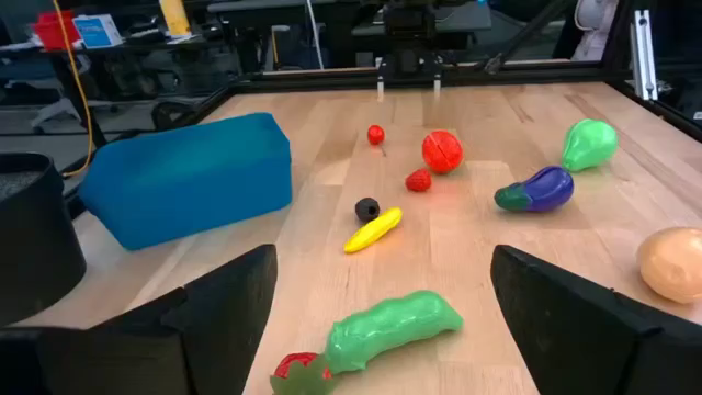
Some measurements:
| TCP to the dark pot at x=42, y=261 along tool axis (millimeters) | 136 |
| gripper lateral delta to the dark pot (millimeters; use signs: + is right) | -246 |
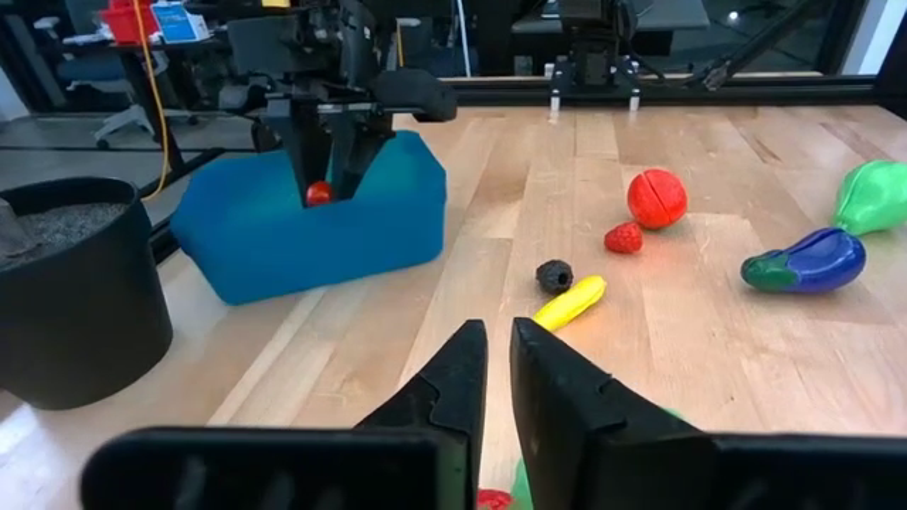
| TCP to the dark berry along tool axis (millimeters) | 184 |
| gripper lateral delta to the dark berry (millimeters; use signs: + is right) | 52 |
